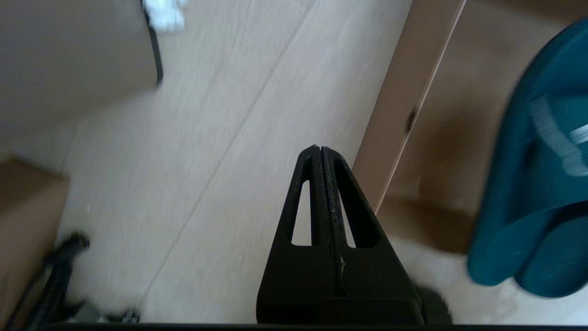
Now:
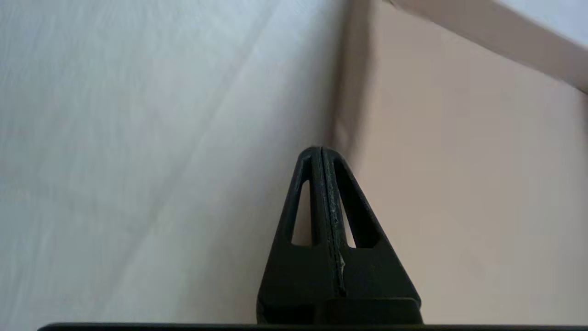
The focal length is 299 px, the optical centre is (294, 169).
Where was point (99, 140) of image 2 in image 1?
out of view
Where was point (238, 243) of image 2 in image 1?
[384, 36]
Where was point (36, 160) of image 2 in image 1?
out of view
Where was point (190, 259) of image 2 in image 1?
[348, 45]
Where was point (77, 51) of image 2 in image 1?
out of view
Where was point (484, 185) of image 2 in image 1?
out of view
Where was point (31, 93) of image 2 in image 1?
out of view
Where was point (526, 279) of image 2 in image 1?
out of view
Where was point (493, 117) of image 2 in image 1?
out of view
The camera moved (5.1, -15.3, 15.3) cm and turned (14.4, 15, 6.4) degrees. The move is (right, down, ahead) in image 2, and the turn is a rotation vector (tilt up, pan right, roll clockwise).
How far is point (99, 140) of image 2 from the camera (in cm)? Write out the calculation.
Same point in image 1: out of view, so can't triangulate
Estimated depth ≈ 25.3 cm
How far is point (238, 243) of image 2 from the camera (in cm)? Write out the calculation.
Same point in image 1: (384, 36)
Lens distortion: small
With the camera's turn undone = (384, 36) rotated by (-14.4, -15, -6.4) degrees = (290, 118)
Shift in y = 118 − 243 = -125 px
Pixels from centre = 118 − 169 = -51 px
Depth = (focal length × move down − pixels from centre × move ahead) ÷ shift = (299 × (-15.3) − (-51) × 15.3) ÷ (-125) = (-4574.7 − (-780.3)) ÷ (-125) = -3794.4 ÷ (-125) = 30.4 cm
